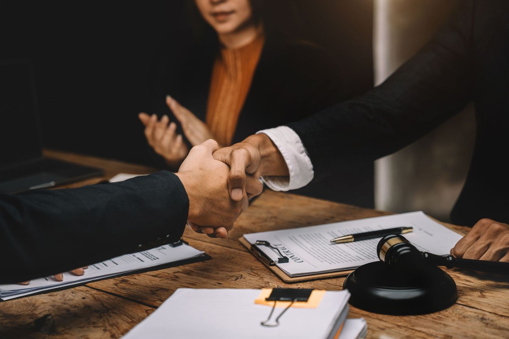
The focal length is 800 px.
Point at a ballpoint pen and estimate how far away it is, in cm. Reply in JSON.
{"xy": [372, 234], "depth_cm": 120.5}
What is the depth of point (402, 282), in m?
1.004
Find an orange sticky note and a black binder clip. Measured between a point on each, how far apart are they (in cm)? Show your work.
Orange sticky note: pixel (299, 304), depth: about 93.0 cm
Black binder clip: pixel (285, 297), depth: about 94.1 cm
Gap across the image: about 1.7 cm
Depth gap = 94.1 - 93.0 = 1.1 cm
Straight-line distance = sqrt(gap across the image^2 + depth gap^2) = sqrt(1.7^2 + 1.1^2) = 2.0 cm
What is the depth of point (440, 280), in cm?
102.1
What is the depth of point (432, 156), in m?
1.495
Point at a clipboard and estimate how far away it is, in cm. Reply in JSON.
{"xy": [286, 276], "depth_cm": 108.9}
